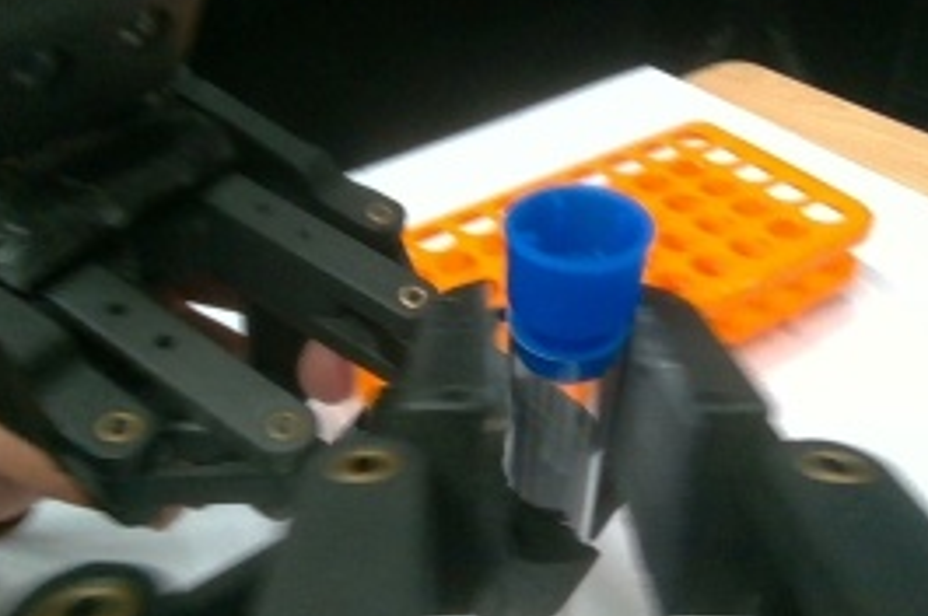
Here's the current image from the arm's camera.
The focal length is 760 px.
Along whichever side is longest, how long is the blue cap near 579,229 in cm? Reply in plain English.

It comes to about 2.0 cm.

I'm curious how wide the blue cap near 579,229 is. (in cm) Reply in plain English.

roughly 1.2 cm

